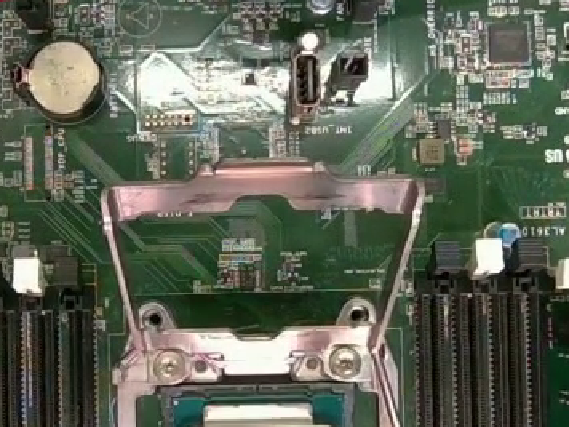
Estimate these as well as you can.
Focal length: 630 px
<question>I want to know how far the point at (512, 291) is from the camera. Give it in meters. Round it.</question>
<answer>Its depth is about 0.17 m.</answer>
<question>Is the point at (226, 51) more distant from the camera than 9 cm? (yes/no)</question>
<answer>yes</answer>
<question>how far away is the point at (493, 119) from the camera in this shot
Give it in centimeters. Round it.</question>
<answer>I'd say 18 cm.</answer>
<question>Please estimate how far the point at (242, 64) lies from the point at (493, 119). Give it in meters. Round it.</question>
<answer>I'd say 0.07 m.</answer>
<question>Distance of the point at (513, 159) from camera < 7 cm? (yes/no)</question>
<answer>no</answer>
